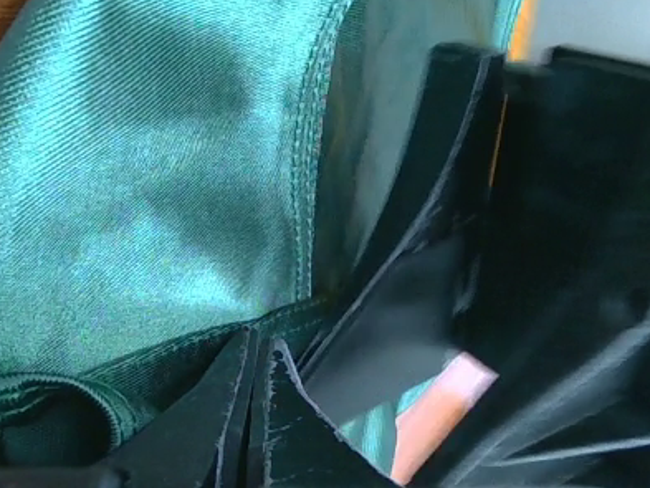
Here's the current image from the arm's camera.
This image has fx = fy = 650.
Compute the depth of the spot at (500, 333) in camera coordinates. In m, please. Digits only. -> 0.168
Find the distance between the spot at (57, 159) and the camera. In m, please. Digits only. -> 0.089
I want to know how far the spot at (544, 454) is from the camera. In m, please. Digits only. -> 0.143
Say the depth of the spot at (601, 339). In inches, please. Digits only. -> 5.2
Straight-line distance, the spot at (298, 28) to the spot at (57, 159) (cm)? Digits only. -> 6.6
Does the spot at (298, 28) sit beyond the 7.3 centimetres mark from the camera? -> Yes
